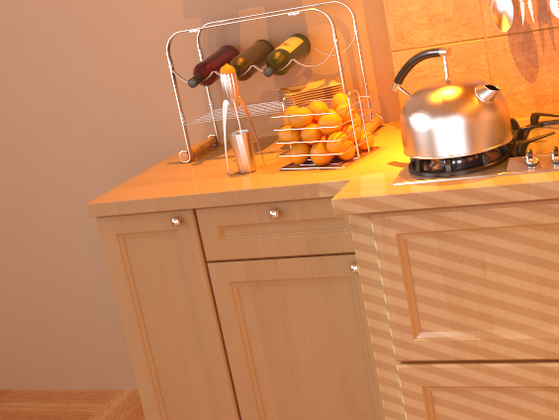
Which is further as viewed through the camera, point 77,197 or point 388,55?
point 77,197

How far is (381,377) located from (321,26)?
1.08 metres

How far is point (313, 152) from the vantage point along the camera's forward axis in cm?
217

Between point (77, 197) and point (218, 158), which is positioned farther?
point (77, 197)

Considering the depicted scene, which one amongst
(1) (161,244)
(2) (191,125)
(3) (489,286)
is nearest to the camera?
(3) (489,286)

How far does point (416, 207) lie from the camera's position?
5.96 ft

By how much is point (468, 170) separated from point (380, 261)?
0.89ft

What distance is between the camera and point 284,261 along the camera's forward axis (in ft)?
7.11

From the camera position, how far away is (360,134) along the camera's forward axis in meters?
2.20

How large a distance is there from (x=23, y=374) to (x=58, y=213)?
72 centimetres

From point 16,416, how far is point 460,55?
2.06m

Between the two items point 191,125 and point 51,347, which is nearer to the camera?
point 191,125

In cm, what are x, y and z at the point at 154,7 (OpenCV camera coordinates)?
(-39, -64, 274)

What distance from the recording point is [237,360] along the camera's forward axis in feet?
7.58

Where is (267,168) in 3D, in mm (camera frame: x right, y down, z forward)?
(-31, -108, 2286)

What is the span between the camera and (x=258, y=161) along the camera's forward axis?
2391 millimetres

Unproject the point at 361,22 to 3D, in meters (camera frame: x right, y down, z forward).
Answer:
(0.24, -0.54, 2.52)

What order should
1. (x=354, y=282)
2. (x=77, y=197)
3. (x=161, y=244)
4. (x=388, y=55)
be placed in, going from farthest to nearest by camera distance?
(x=77, y=197), (x=388, y=55), (x=161, y=244), (x=354, y=282)

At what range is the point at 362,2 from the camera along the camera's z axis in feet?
8.20

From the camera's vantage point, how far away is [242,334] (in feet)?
7.50

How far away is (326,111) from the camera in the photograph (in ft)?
7.21

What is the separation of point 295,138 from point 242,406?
28.6 inches

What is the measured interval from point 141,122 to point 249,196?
89 cm
